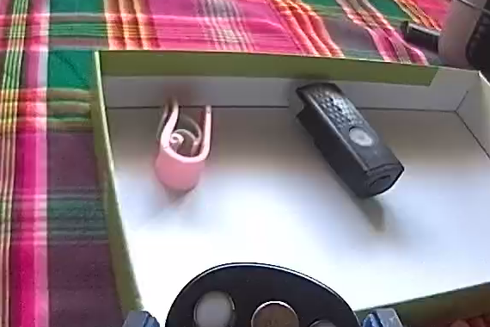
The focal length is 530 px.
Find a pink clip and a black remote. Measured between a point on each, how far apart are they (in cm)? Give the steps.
Pink clip: at (185, 144), depth ≈ 23.8 cm
Black remote: at (352, 148), depth ≈ 24.6 cm
Difference across the image ≈ 7.7 cm
Depth difference = 24.6 − 23.8 = 0.8 cm
Total distance = √(difference across the image² + depth difference²) = √(7.7² + 0.8²) = 7.7 cm
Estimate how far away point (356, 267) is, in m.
0.23
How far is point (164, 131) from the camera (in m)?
0.23
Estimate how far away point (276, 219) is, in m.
0.23
